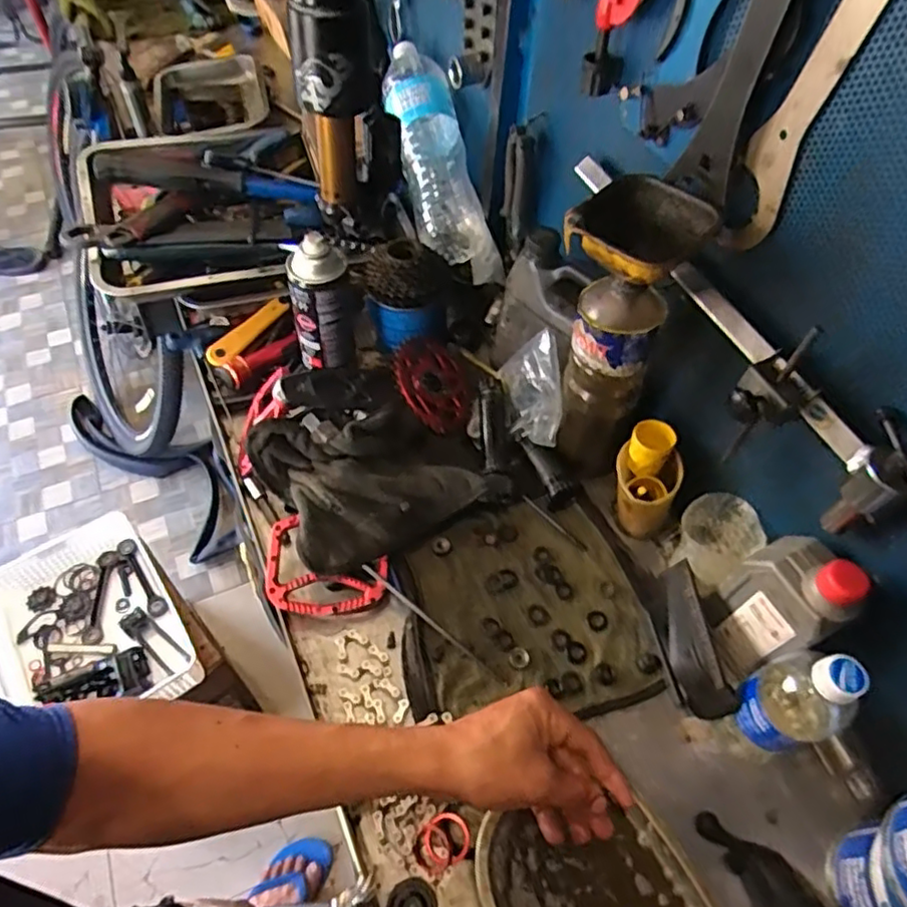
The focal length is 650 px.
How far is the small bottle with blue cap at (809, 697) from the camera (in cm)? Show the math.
Edge pixels: (732, 717), (870, 682)
Actual size ≈ 11.4 cm
Apparent size = √((870 - 732)² + (717 - 682)²) = 142 px
Distance from the camera = focal length × actual size / apparent size = 650 × 11.4 / 142 = 52.2 cm
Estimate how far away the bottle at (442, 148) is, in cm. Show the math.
Edge pixels: (405, 40), (476, 284)
Actual size ≈ 33.7 cm
Apparent size = √((476 - 405)² + (284 - 40)²) = 254 px
Distance from the camera = focal length × actual size / apparent size = 650 × 33.7 / 254 = 86.2 cm
